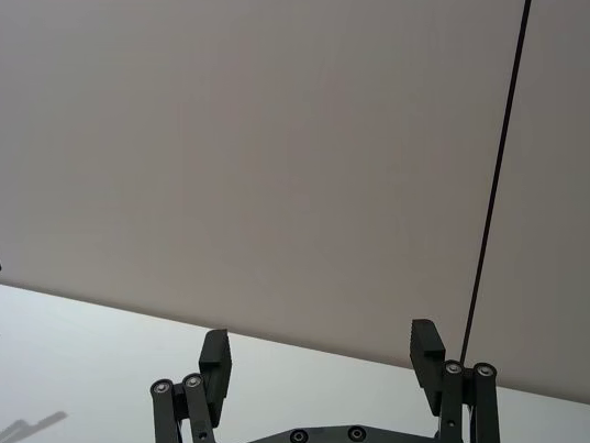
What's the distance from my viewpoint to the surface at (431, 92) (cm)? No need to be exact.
The camera is 39 cm from the surface at (431, 92).
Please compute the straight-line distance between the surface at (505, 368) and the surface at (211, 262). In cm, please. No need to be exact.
Roughly 34 cm.
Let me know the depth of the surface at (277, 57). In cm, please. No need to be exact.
41 cm.
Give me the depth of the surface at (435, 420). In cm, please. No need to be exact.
The camera is 38 cm from the surface at (435, 420).
